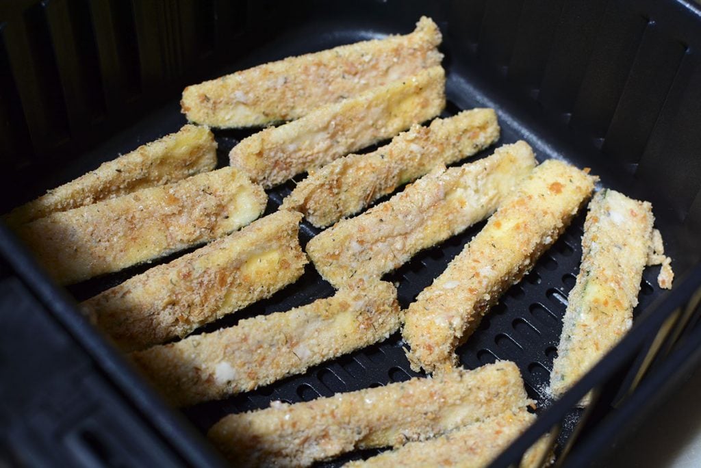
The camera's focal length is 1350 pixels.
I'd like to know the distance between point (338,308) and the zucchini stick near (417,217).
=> About 0.048 metres, straight-line.
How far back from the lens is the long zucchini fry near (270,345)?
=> I'd say 0.437 metres.
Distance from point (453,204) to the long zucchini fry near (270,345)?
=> It comes to 0.088 metres.
